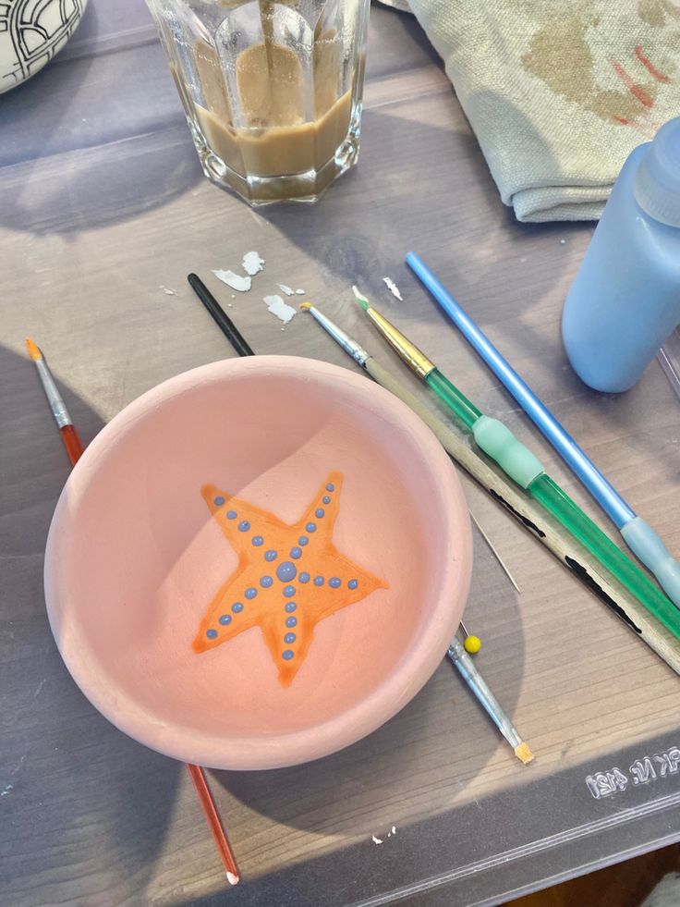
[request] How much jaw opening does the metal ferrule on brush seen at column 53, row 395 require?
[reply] 0.004 metres
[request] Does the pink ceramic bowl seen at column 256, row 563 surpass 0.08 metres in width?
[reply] yes
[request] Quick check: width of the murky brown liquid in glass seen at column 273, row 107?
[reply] 0.060 metres
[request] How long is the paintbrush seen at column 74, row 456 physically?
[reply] 0.186 metres
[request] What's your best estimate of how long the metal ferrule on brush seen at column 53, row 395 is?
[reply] 0.024 metres
